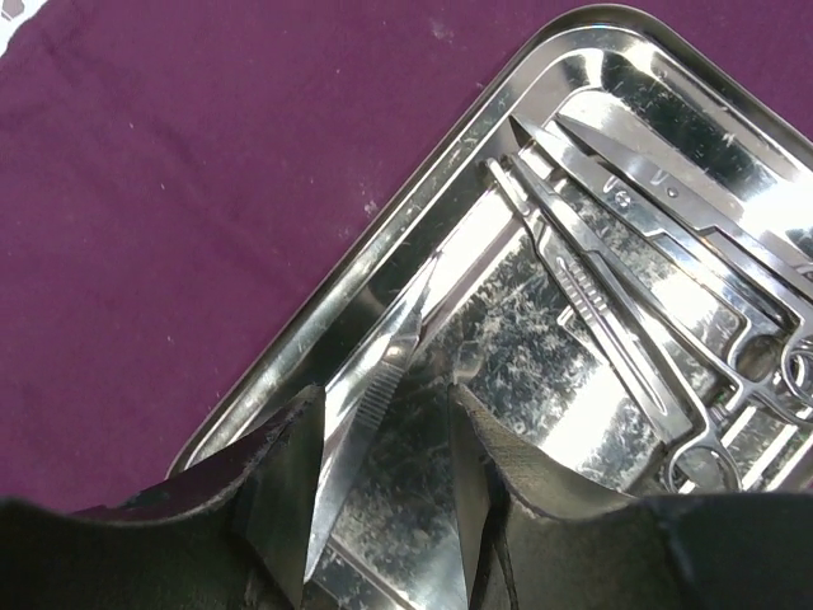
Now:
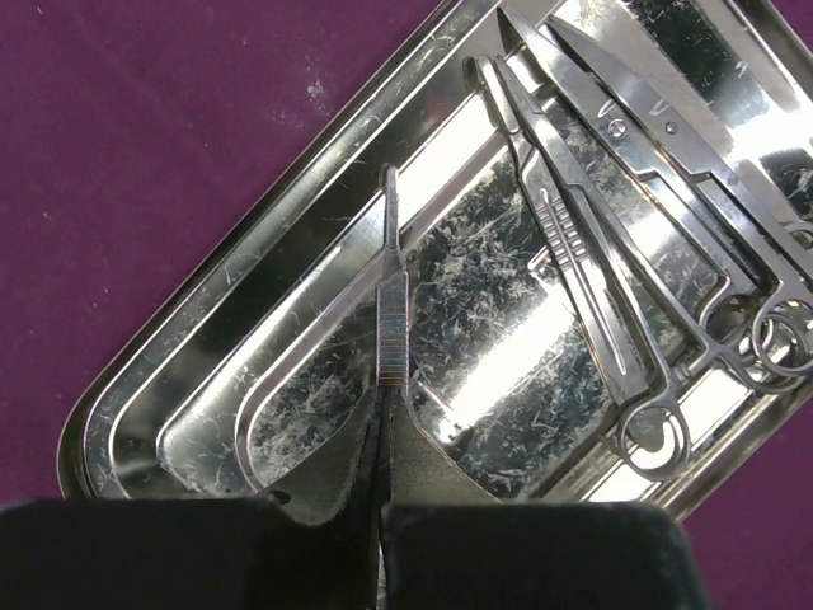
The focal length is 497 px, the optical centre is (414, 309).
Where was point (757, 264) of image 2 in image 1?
[775, 305]
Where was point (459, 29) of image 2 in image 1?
[480, 133]
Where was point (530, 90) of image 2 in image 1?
[543, 176]
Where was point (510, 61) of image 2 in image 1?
[523, 155]
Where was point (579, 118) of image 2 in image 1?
[589, 193]
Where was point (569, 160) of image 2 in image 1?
[584, 229]
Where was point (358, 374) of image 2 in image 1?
[414, 426]
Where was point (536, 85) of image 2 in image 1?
[548, 171]
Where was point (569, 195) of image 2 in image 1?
[588, 258]
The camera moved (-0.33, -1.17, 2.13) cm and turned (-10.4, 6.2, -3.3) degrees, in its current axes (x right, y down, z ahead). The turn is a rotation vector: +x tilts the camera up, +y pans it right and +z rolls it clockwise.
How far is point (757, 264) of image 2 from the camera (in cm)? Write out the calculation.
Same point in image 1: (775, 305)
Lens distortion: small
With the camera's turn undone = (775, 305) rotated by (10.4, -6.2, 3.3) degrees = (705, 235)
Disparity in x = 705 - 757 = -52 px
Pixels from centre = 705 - 414 = 291 px
Depth = (focal length * move right - pixels from centre * move ahead) / disparity = (497 * (-0.33) - 291 * 2.13) / (-52) = (-164.01 - 619.83) / (-52) = -783.84 / (-52) = 15.1 cm
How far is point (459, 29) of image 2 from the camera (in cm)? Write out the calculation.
Same point in image 1: (480, 133)
Lens distortion: small
With the camera's turn undone = (480, 133) rotated by (10.4, -6.2, 3.3) degrees = (443, 29)
Disparity in x = 443 - 459 = -16 px
Pixels from centre = 443 - 414 = 29 px
Depth = (focal length * move right - pixels from centre * move ahead) / disparity = (497 * (-0.33) - 29 * 2.13) / (-16) = (-164.01 - 61.77) / (-16) = -225.78 / (-16) = 14.1 cm
